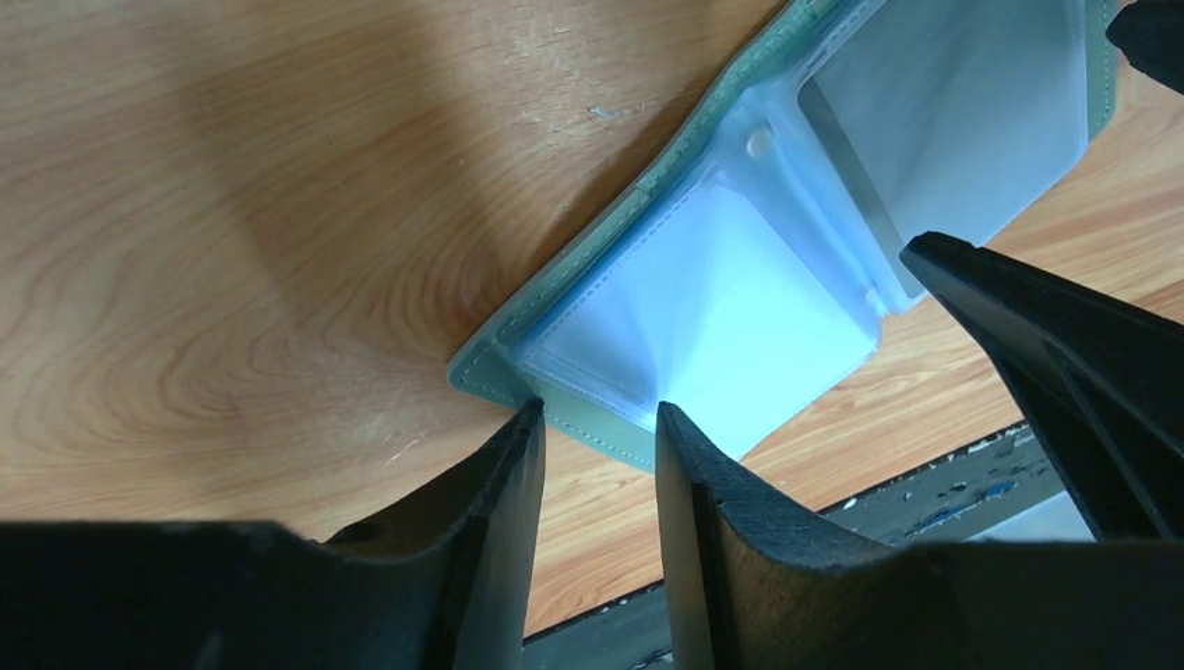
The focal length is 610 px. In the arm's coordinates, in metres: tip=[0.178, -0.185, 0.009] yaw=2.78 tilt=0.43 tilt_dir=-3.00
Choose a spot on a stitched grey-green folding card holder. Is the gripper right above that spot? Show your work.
Stitched grey-green folding card holder: at (482, 373)
Spot straight below the gripper: (593, 404)
Offset right in the image: about -0.026 m
Offset up in the image: about 0.018 m
Image right, in the arm's axes = (cos(yaw), sin(yaw)) = (cos(2.78), sin(2.78)) = (-0.935, 0.354)
Image up, in the arm's axes = (-sin(yaw), cos(yaw)) = (-0.354, -0.935)
Move = offset right * image right + offset up * image up = -0.026 * (-0.935, 0.354) + 0.018 * (-0.354, -0.935) = (0.018, -0.026) m
New position = tip + move = (0.178, -0.185) + (0.018, -0.026) = (0.196, -0.211) m
Length of the move = sqrt(0.018^2 + (-0.026)^2) = 0.032 m
Lined up (within 0.02 m)? 0.032 >= 0.02, so no
